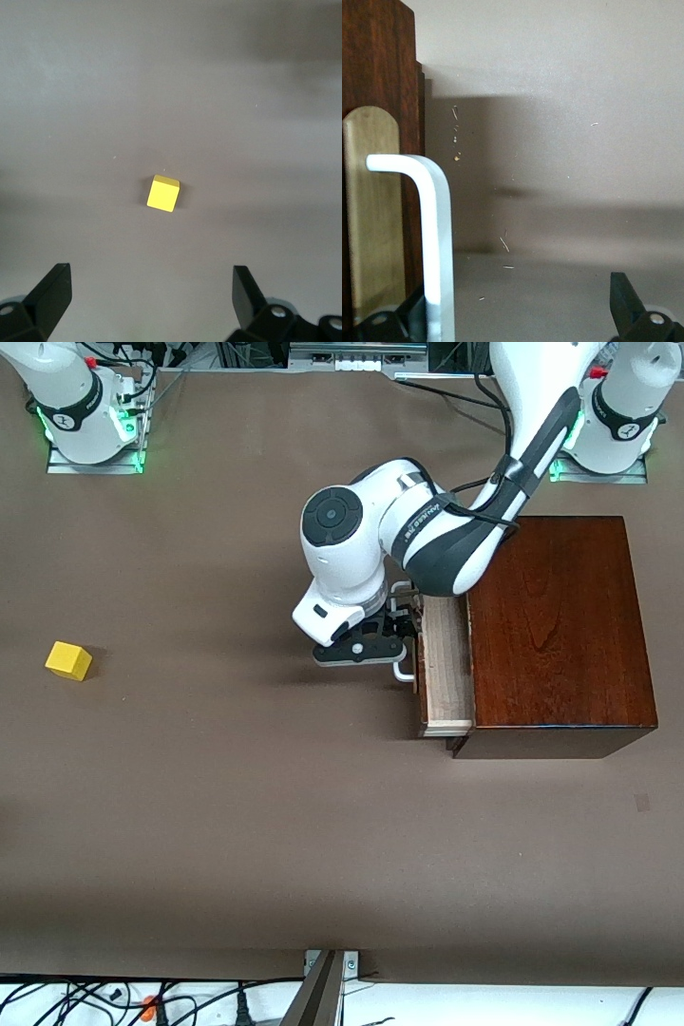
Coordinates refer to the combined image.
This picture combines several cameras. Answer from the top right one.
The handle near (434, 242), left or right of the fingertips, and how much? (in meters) left by 0.037
